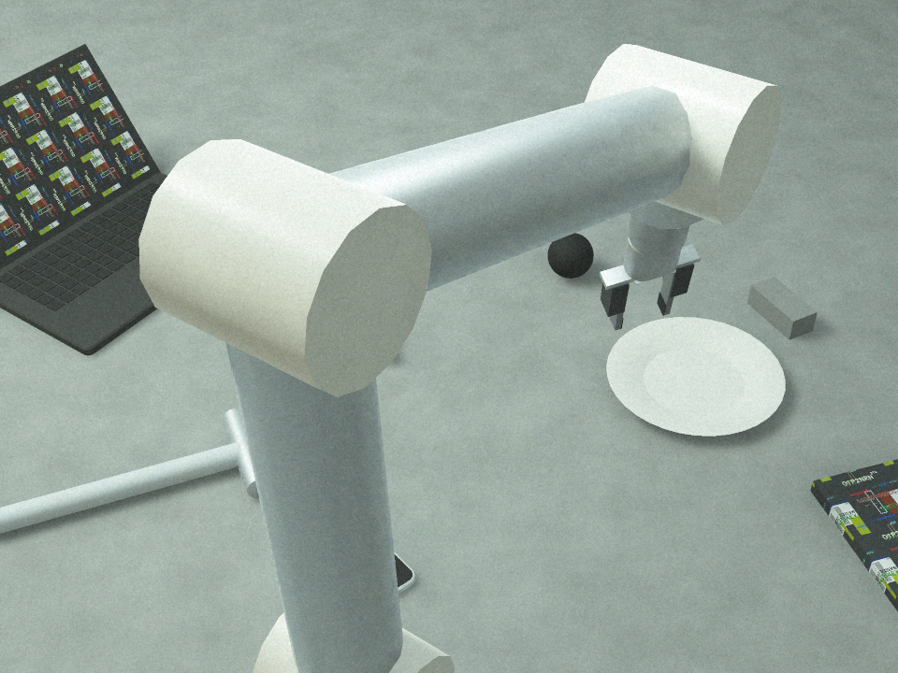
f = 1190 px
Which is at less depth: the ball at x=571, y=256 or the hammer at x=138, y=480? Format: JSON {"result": "hammer"}
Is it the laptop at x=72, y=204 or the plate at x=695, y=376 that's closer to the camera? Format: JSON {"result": "plate"}
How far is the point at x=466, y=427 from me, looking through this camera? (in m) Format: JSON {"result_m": 1.28}
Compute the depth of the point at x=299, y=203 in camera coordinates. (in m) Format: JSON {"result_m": 0.59}
